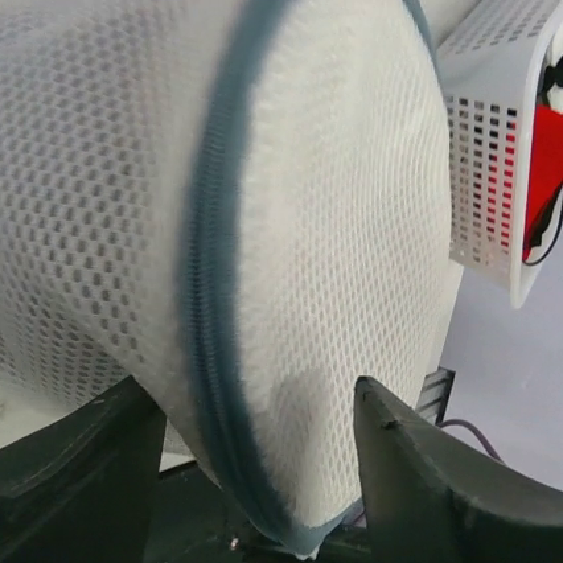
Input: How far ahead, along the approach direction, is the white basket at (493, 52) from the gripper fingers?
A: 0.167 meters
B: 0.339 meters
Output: B
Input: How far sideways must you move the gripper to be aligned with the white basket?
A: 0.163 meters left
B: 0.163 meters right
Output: B
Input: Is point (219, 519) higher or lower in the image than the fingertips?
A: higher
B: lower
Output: B
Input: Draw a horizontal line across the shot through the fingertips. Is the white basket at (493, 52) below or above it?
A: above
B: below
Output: A
